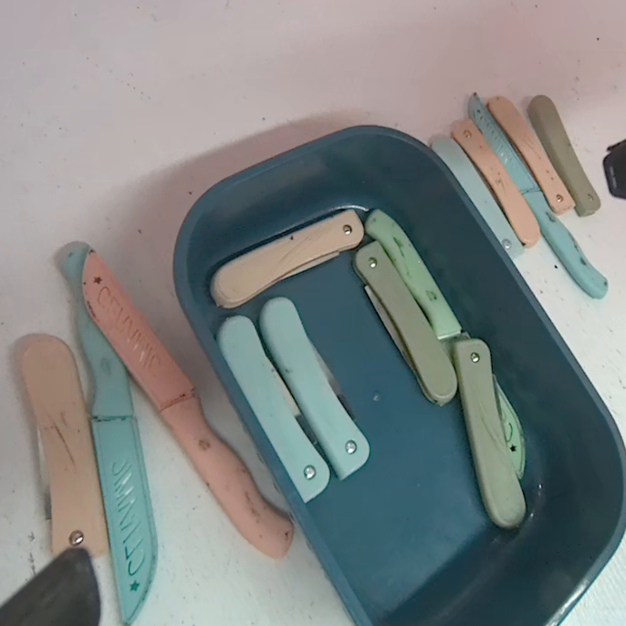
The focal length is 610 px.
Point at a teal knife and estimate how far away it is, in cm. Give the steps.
Location: (589, 278)
Edge pixels: (467, 105), (602, 298)
Apparent span = √((602 − 467)² + (298 − 105)²) = 236 px
Actual span ≈ 16.2 cm
Depth = focal length × actual span ÷ apparent span = 610 × 16.2 ÷ 236 = 41.9 cm
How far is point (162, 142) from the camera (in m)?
0.362
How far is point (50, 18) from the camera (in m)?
0.368
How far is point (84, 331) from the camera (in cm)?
29.8
